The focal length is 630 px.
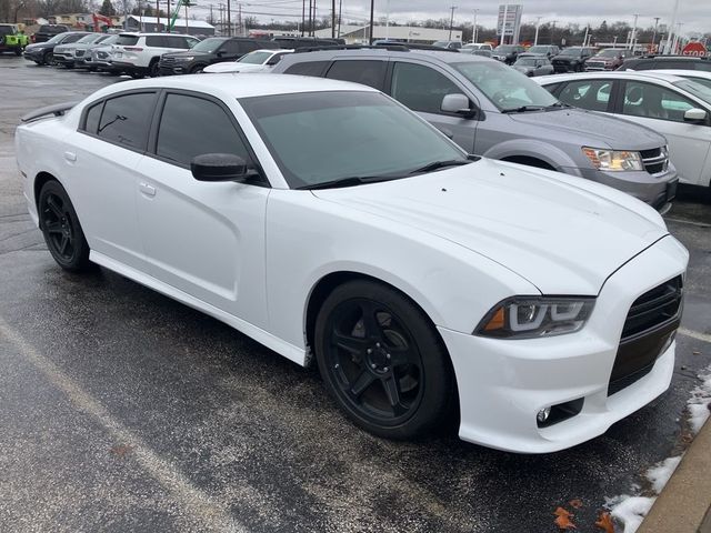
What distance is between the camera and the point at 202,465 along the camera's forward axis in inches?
111

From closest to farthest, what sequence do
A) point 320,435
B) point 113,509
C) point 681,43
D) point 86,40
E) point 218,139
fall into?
1. point 113,509
2. point 320,435
3. point 218,139
4. point 86,40
5. point 681,43

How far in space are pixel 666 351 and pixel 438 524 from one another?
1.51 meters

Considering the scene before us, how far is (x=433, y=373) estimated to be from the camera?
8.72 ft

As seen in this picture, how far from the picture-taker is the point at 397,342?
287cm

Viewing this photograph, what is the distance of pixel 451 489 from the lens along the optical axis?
8.83 feet

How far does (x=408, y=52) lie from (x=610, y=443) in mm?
4998

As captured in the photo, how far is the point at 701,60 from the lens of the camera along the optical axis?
11352 mm

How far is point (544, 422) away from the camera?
257 cm

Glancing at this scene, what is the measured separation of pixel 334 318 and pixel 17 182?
265 inches

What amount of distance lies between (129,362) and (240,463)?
4.13 ft

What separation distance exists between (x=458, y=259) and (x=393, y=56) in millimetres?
4781

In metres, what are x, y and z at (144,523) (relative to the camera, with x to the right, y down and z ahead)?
(-0.82, 1.00, 2.46)

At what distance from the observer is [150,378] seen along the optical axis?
355 centimetres

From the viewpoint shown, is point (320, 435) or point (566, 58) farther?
point (566, 58)

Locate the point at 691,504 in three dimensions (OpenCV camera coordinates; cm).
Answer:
(136, 97, 255)

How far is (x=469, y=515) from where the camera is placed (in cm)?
253

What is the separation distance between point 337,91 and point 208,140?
2.99 ft

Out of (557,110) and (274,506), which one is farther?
(557,110)

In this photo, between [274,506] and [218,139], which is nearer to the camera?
[274,506]

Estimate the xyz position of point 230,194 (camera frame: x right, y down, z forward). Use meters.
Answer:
(-0.68, -0.39, 3.40)

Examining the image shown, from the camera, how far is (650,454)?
9.59 ft

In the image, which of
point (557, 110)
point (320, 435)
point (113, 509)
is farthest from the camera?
point (557, 110)
